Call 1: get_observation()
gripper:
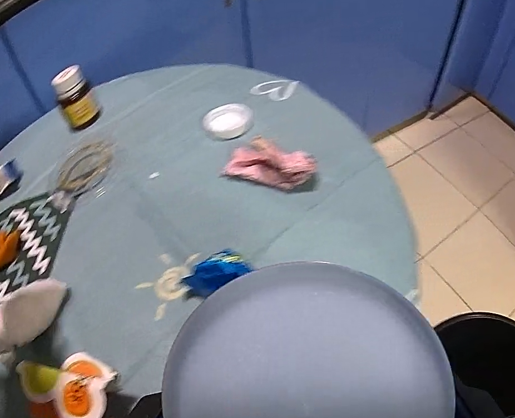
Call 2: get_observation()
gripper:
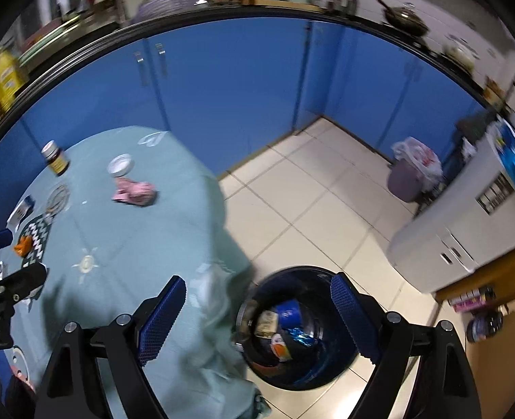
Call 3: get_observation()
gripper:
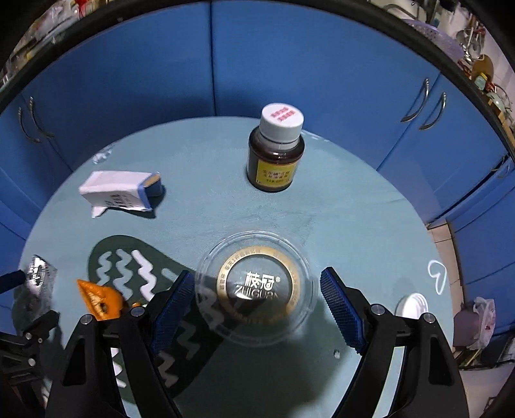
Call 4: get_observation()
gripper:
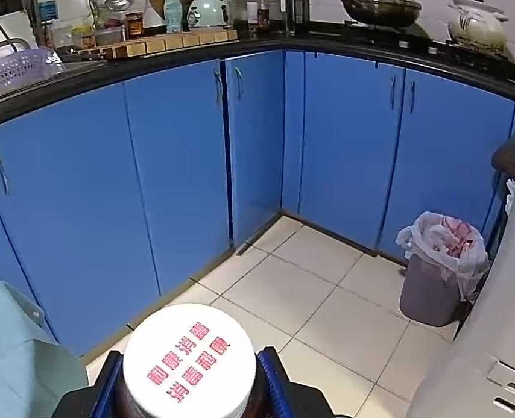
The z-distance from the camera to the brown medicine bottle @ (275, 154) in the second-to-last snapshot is 13cm.
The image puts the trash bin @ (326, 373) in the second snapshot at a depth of 28cm.
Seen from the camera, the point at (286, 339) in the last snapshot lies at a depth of 109cm.
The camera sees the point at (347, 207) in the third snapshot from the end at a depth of 99cm.
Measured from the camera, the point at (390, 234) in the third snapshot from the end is 91cm away.
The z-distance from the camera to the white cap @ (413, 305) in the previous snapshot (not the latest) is 12cm.
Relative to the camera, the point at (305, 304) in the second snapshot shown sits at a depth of 51cm.
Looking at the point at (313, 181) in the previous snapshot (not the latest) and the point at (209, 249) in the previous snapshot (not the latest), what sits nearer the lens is the point at (209, 249) in the previous snapshot (not the latest).
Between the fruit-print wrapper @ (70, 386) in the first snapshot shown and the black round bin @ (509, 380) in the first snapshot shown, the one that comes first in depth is the fruit-print wrapper.
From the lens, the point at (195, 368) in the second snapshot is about 16cm away.
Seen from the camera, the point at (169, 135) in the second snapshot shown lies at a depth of 33cm.
